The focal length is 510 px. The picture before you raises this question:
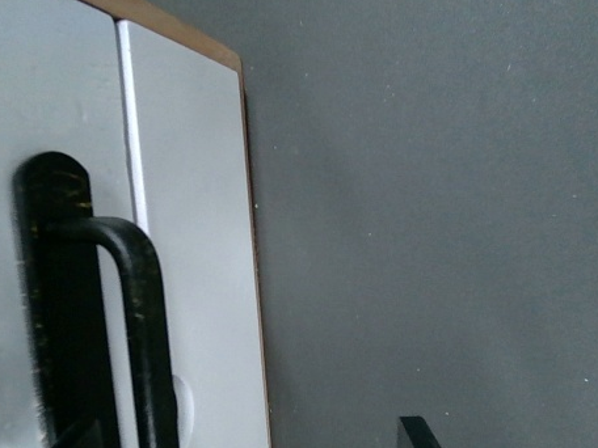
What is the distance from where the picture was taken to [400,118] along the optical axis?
27.8cm

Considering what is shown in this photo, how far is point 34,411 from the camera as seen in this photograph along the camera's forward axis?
14.2 cm

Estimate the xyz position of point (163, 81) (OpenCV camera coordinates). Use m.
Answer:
(-0.057, -0.060, 0.216)

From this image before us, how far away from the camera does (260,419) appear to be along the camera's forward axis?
0.294 meters

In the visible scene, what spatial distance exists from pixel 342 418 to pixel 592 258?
162mm

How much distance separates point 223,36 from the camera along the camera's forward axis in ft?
1.007

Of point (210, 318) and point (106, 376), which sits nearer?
point (106, 376)

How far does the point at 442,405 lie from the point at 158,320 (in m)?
0.196

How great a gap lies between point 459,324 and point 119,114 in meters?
0.200

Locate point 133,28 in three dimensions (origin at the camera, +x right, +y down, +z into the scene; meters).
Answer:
(-0.064, -0.075, 0.198)

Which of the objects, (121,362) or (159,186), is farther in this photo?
(159,186)

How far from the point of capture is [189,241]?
0.752ft

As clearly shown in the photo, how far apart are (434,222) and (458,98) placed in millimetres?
64

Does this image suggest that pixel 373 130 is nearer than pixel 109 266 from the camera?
No

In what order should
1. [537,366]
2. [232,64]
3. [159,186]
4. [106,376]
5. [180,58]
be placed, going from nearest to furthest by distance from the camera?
[106,376], [159,186], [180,58], [537,366], [232,64]

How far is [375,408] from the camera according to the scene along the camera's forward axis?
0.293 metres

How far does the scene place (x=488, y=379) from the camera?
0.273 meters

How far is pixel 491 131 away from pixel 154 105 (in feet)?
0.547

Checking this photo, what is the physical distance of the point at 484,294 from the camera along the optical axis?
0.888 ft

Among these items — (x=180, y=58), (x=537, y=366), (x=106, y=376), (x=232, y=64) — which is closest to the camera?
(x=106, y=376)

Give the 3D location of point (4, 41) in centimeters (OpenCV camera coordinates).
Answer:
(-8.3, -5.1, 14.3)

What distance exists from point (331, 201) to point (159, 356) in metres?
0.166

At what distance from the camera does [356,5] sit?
0.925 feet
